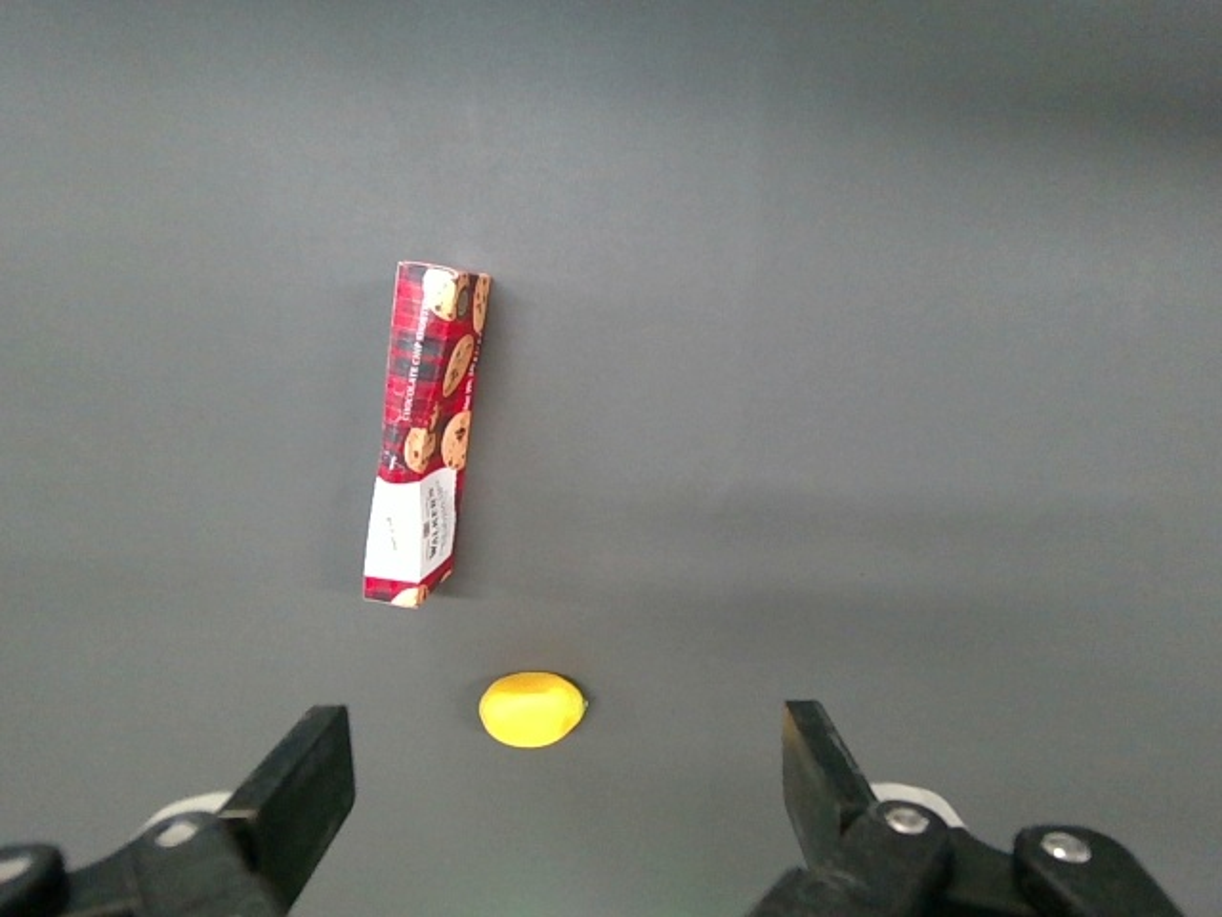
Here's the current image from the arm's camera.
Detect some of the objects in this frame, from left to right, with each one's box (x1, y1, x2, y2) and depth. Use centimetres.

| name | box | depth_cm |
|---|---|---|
| red cookie box | [365, 262, 491, 608] | 46.6 |
| yellow lemon | [479, 672, 586, 749] | 57.0 |

